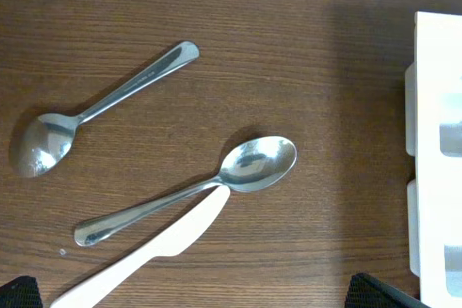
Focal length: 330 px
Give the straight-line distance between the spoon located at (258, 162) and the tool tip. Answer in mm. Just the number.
196

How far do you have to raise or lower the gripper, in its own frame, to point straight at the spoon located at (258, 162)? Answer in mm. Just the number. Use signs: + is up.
-38

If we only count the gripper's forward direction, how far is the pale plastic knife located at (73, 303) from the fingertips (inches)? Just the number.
4.7

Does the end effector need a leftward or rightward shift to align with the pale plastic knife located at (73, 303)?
left

